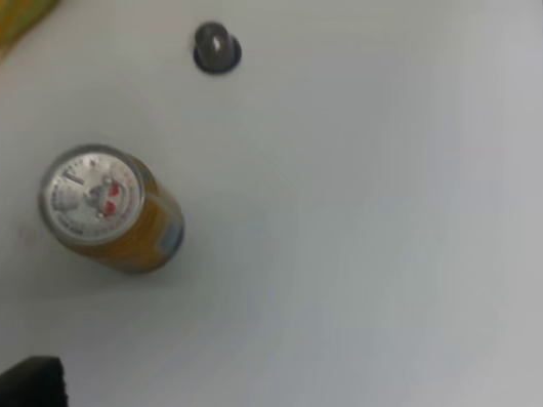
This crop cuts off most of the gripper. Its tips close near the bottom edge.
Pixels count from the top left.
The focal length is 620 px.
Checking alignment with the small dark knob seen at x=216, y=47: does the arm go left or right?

left

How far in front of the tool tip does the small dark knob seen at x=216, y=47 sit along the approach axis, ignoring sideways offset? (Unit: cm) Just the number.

37.0

